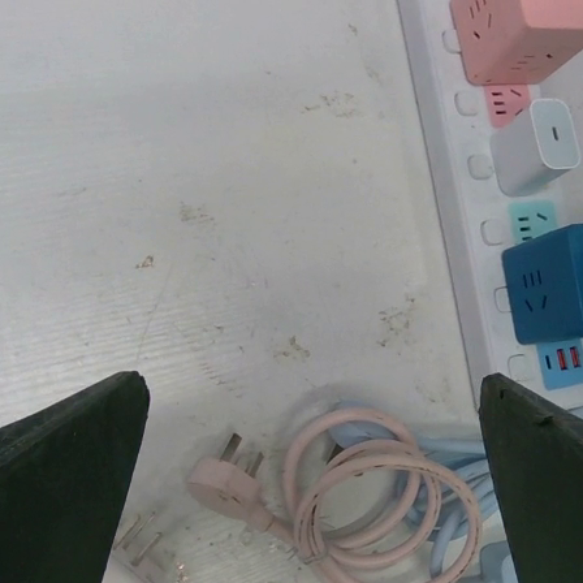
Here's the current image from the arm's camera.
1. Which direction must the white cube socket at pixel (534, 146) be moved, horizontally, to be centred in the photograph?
Left
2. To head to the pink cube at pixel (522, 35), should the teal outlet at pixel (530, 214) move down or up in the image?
Up
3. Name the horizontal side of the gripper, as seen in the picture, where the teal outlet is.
Right
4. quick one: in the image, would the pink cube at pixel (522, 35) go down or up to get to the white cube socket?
Down
